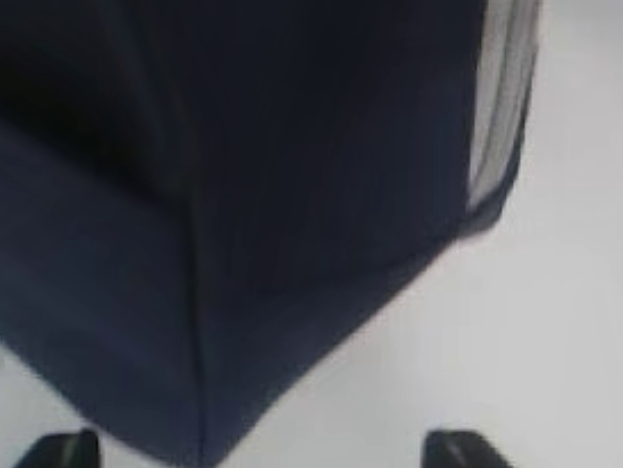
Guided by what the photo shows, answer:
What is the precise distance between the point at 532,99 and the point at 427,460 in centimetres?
32.8

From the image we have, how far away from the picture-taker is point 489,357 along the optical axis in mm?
391

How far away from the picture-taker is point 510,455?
1.258 feet

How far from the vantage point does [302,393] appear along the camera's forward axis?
1.200ft

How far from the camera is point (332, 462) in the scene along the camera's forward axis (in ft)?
1.191

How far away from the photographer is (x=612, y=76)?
0.443m

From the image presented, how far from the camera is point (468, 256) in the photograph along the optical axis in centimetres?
40.0

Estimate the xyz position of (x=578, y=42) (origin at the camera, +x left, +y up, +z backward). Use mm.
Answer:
(-103, 74, -443)

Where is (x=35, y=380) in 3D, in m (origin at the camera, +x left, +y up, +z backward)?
(0.085, -0.045, -0.340)

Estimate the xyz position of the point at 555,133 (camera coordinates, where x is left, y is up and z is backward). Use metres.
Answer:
(-0.091, 0.038, -0.427)

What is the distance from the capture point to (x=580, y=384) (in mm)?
400

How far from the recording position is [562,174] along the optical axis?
1.386ft

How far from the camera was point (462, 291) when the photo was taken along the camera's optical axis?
39.5 centimetres
